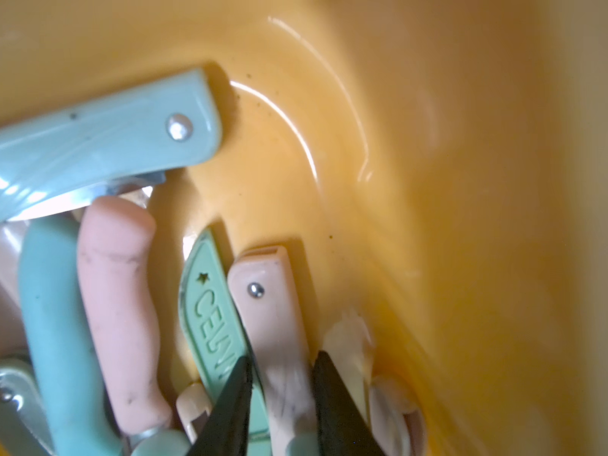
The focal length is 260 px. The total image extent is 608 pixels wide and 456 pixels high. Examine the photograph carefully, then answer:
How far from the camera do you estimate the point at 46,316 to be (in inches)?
2.57

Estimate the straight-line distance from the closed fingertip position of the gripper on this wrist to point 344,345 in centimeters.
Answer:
2.6

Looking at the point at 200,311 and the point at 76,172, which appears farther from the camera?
the point at 200,311

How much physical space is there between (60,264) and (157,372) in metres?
0.050

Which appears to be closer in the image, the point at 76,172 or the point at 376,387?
the point at 76,172

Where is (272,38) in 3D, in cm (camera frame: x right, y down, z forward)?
(-0.9, -4.8, 6.8)

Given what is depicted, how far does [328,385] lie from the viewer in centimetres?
7.9

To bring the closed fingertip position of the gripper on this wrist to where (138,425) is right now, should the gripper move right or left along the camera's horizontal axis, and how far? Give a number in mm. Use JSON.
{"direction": "left", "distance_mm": 49}

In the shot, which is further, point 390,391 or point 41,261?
point 390,391

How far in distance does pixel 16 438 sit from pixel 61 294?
0.058 m

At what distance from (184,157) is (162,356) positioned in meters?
0.069

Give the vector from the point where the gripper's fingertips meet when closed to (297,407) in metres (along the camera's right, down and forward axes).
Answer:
(0.007, 0.007, -0.008)

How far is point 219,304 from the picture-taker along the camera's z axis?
8.3 cm

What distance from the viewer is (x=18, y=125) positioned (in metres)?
0.056

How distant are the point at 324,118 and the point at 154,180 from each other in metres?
0.051

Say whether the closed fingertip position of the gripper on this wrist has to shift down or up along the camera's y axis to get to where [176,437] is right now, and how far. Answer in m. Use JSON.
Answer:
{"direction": "down", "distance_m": 0.021}

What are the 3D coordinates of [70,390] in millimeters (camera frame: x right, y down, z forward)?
(-72, 47, 72)

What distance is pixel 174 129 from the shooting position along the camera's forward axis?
62 millimetres

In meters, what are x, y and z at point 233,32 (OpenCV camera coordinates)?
(-0.019, -0.049, 0.066)

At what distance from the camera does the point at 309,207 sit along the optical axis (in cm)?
8.1

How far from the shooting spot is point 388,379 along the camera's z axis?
90 mm

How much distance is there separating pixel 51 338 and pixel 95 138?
0.181ft

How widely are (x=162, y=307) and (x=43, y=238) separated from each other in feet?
0.126

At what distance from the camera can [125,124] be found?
6.0 cm

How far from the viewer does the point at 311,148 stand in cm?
7.6
